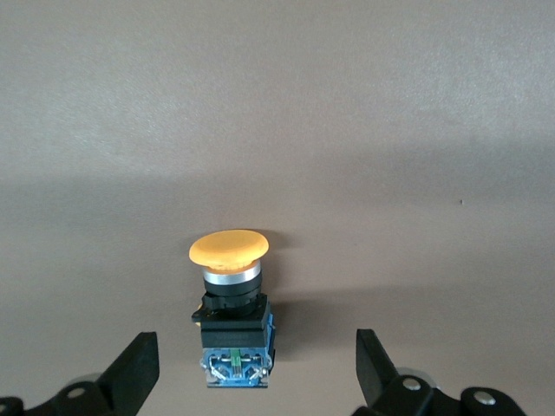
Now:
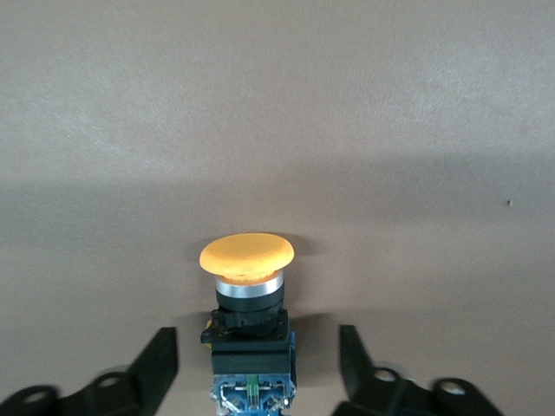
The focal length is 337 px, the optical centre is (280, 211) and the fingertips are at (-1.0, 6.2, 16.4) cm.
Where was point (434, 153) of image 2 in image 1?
[394, 159]
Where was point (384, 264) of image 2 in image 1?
[353, 256]
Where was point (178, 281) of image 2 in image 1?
[173, 270]
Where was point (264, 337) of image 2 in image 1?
[244, 317]
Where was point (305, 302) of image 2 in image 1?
[284, 289]
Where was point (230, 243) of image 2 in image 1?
[214, 239]
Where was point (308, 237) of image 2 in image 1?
[285, 233]
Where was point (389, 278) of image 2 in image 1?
[358, 268]
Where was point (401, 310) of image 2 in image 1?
[370, 296]
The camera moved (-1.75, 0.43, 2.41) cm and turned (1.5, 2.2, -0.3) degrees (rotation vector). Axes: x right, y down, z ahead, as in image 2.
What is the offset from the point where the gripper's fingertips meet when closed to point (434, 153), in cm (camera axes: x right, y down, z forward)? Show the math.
Same point in image 1: (394, 159)
Lens distortion: small
With the camera's turn undone = (394, 159) rotated by (-1.5, -2.2, 0.3) degrees = (380, 169)
Disparity in x = 380 − 434 = -54 px
Pixels from centre = 380 − 280 = 100 px
Depth = (focal length × move right − pixels from centre × move ahead) / disparity = (337 × (-1.75) − 100 × 2.41) / (-54) = (-589.75 − 241) / (-54) = -830.75 / (-54) = 15.4 cm
Right of the camera = (x − centre x) × depth / focal length = (434 − 280) × 15.4 / 337 = 7.0 cm
Down from the camera = (y − centre y) × depth / focal length = (153 − 211) × 15.4 / 337 = -2.7 cm
From the fingertips = (right, down, depth) − fingertips = (7.0, -2.7, 15.4) − (-1.0, 6.2, 16.4) = (8.0, -8.9, -1.0) cm
Would closing now pinch that exact spot? no
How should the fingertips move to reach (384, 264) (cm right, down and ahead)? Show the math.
Same point in image 1: (353, 256)
Lens distortion: small
With the camera's turn undone = (353, 256) rotated by (-1.5, -2.2, 0.3) degrees = (340, 265)
Disparity in x = 340 − 384 = -44 px
Pixels from centre = 340 − 280 = 60 px
Depth = (focal length × move right − pixels from centre × move ahead) / disparity = (337 × (-1.75) − 60 × 2.41) / (-44) = (-589.75 − 144.6) / (-44) = -734.35 / (-44) = 16.7 cm
Right of the camera = (x − centre x) × depth / focal length = (384 − 280) × 16.7 / 337 = 5.2 cm
Down from the camera = (y − centre y) × depth / focal length = (264 − 211) × 16.7 / 337 = 2.6 cm
From the fingertips = (right, down, depth) − fingertips = (5.2, 2.6, 16.7) − (-1.0, 6.2, 16.4) = (6.2, -3.6, 0.3) cm
Would closing now pinch that exact spot? no
